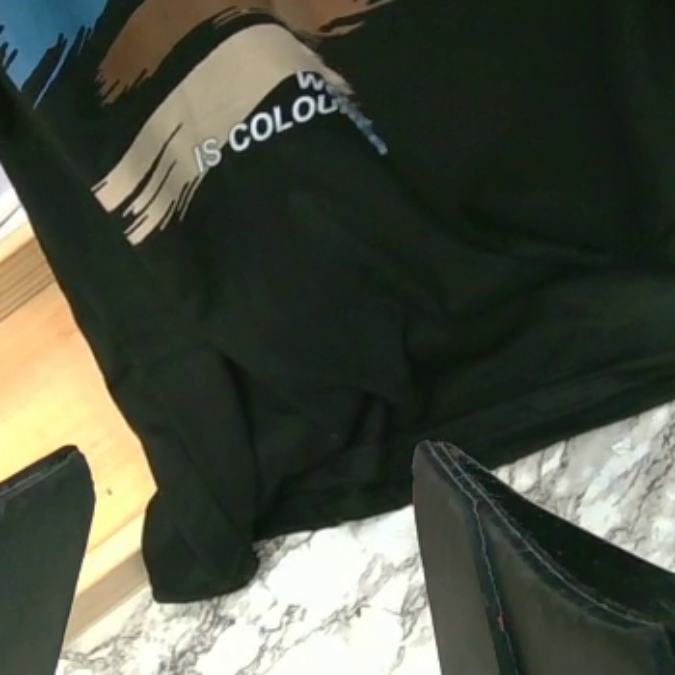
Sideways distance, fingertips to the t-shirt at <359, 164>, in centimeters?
From here, 4.5 cm right.
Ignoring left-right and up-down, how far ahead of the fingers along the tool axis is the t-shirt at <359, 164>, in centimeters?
23.0 cm or so.
